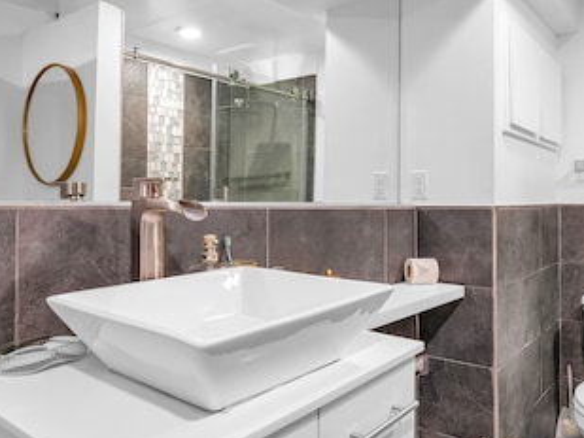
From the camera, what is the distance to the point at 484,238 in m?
1.81

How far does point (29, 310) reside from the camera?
1107mm

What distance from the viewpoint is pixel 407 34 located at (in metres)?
2.07

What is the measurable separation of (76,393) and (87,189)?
49cm

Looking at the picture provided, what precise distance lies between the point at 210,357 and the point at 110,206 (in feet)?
2.02

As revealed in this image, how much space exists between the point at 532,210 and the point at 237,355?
69.9 inches

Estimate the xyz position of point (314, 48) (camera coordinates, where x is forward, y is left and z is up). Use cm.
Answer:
(184, -10, 62)

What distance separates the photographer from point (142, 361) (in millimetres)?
863

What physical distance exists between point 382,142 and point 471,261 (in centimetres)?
61

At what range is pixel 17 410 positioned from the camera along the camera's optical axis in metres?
0.84

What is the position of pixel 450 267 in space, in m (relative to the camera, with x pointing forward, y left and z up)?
(1.90, -0.63, -0.19)

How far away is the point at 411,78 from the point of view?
6.75 ft

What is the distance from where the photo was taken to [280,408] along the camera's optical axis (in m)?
0.82

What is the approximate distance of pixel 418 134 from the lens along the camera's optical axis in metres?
2.03

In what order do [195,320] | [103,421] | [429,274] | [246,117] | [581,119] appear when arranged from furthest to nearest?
[581,119], [429,274], [246,117], [195,320], [103,421]

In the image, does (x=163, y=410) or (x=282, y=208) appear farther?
(x=282, y=208)

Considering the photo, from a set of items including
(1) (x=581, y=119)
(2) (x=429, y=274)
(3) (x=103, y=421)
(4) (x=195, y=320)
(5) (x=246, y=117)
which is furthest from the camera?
(1) (x=581, y=119)

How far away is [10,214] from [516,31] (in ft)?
6.19

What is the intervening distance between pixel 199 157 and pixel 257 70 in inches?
15.4

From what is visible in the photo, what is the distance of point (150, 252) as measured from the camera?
1193 mm

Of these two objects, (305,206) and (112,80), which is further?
(305,206)

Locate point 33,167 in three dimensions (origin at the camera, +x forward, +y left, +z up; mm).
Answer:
(1152, 528, 109)

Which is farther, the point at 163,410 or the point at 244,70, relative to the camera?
the point at 244,70
